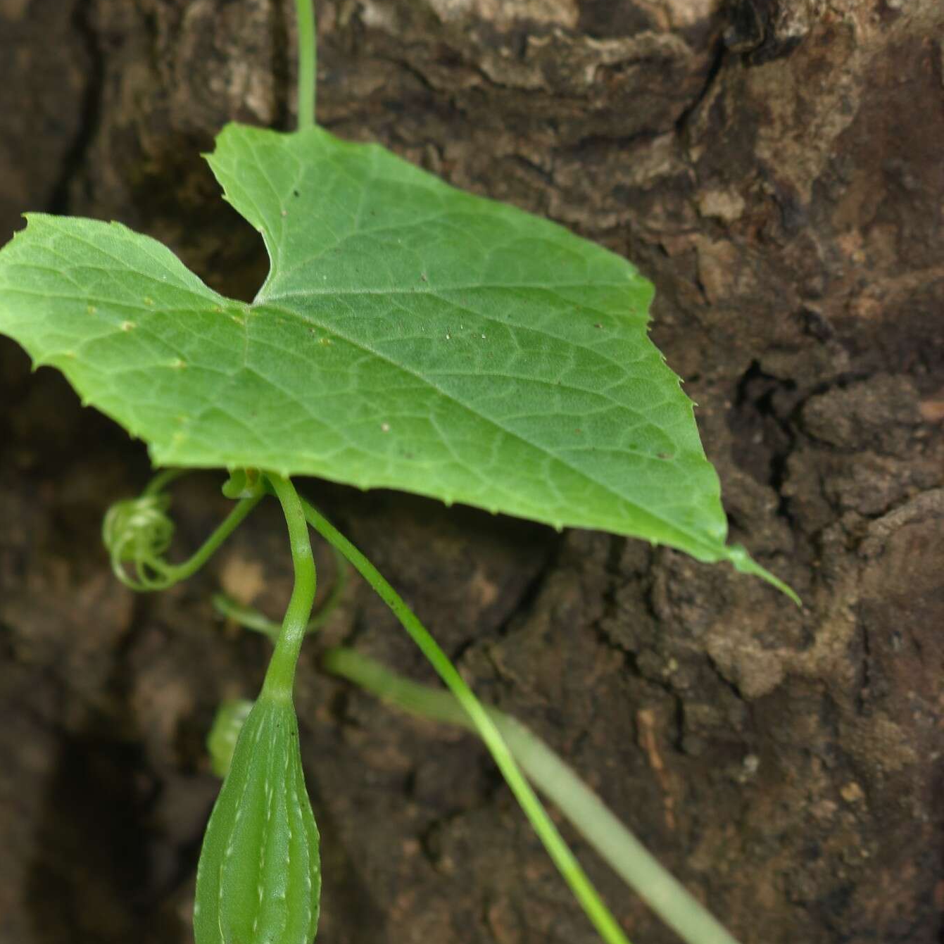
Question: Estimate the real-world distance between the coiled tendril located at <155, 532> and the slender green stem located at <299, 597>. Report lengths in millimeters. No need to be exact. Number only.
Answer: 38

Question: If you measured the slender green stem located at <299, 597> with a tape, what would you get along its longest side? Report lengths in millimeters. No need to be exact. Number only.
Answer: 18

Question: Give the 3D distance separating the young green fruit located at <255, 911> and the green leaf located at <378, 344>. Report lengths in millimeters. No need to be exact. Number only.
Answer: 46

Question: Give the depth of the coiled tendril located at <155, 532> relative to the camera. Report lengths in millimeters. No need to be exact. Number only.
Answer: 175

